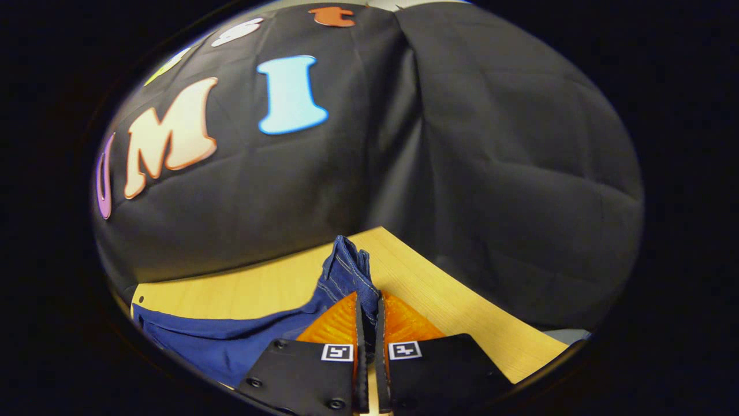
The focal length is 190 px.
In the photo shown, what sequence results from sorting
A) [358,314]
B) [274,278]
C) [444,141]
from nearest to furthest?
1. [358,314]
2. [274,278]
3. [444,141]

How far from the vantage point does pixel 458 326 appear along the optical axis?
20.4cm

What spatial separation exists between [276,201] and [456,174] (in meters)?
0.563

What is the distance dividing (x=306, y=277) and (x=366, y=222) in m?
0.264

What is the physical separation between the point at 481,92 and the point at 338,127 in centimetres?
48.1

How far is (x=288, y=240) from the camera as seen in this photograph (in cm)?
44.9

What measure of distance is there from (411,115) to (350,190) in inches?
14.25

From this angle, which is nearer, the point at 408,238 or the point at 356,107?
the point at 356,107

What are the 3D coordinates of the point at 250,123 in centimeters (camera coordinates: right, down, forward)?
(-28.2, -23.7, 31.1)

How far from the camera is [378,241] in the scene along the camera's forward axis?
483 mm

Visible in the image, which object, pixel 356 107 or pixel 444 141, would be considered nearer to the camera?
pixel 356 107

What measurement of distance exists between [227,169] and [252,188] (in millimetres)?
86

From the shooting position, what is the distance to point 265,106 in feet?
1.027

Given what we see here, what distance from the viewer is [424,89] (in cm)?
51.5

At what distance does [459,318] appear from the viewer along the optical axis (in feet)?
0.720

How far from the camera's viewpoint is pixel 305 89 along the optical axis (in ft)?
1.122

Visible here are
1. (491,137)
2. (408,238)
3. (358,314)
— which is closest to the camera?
(358,314)

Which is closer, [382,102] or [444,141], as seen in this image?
[382,102]

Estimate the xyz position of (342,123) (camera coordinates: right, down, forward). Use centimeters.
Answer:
(-7.1, -26.0, 41.7)

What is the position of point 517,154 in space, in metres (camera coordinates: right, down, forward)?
(0.435, -0.194, 0.382)

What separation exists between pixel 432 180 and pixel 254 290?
0.683 meters

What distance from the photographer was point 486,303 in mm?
230

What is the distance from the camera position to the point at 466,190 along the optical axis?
22.06 inches
